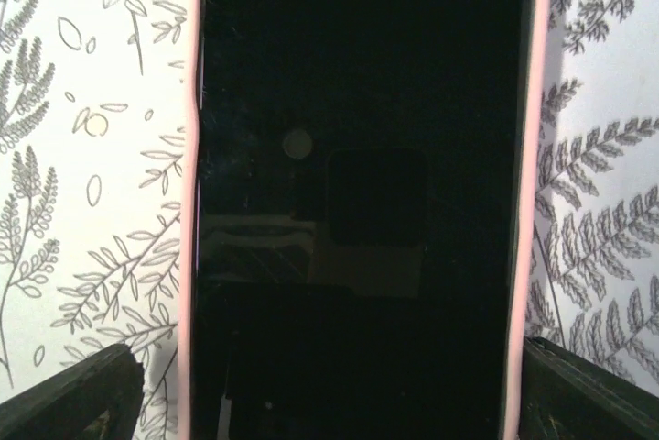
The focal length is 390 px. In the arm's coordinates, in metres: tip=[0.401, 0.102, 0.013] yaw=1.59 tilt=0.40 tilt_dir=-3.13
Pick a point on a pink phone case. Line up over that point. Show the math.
Pink phone case: at (541, 54)
Where the gripper would land: (329, 361)
Gap right in the image: about 0.049 m
Gap up in the image: about 0.072 m
Image right, in the arm's axes = (cos(yaw), sin(yaw)) = (cos(1.59), sin(1.59)) = (-0.019, 1.000)
Image up, in the arm's axes = (-sin(yaw), cos(yaw)) = (-1.000, -0.019)
Move = gap right * image right + gap up * image up = 0.049 * (-0.019, 1.000) + 0.072 * (-1.000, -0.019) = (-0.073, 0.048) m
Target = tip + move = (0.401, 0.102) + (-0.073, 0.048) = (0.328, 0.150) m
Distance to move = sqrt((-0.073)^2 + 0.048^2) = 0.087 m
Lined up to begin with (within 0.02 m)? 0.087 >= 0.02, so no
